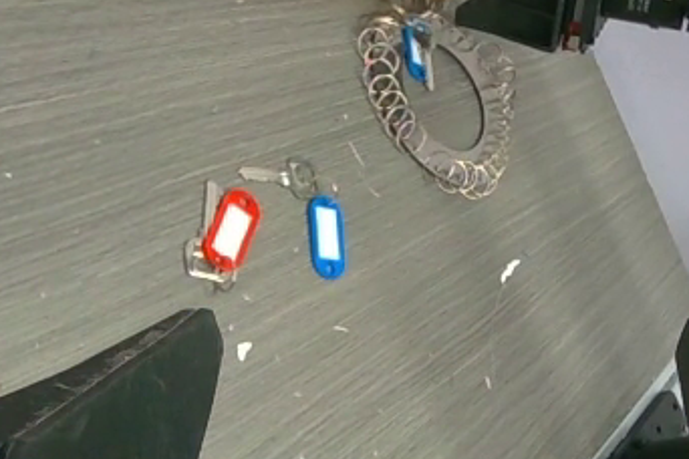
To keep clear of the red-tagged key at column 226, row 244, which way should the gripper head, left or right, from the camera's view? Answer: Right
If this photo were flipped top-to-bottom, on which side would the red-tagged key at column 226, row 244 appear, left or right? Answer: Left
